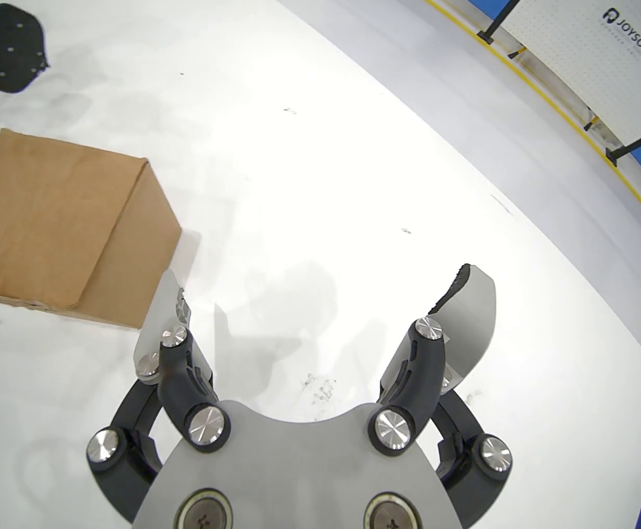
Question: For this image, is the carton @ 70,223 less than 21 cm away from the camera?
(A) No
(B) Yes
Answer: (B)

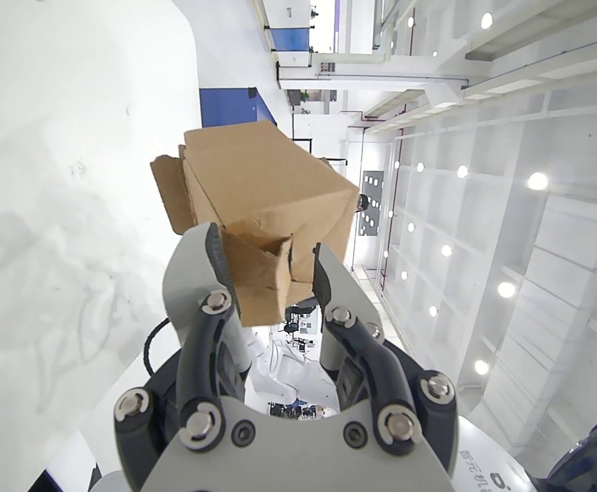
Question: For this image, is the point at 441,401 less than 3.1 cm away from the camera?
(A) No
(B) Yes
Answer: (A)

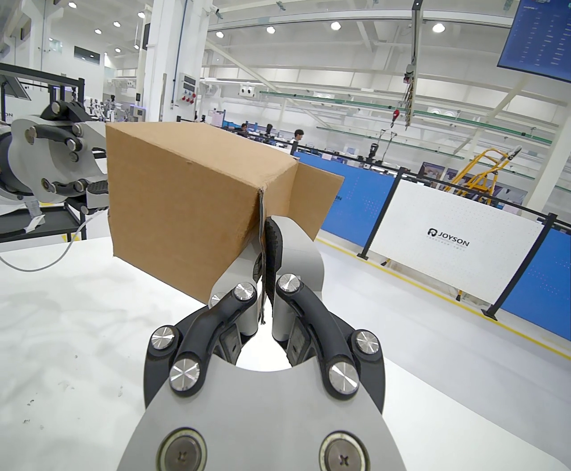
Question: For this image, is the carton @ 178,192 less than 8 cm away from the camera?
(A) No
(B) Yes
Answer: (A)

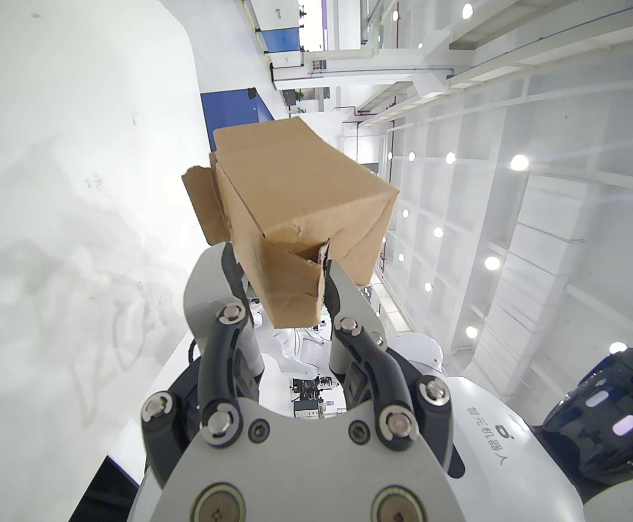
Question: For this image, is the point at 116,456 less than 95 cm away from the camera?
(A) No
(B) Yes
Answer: (B)

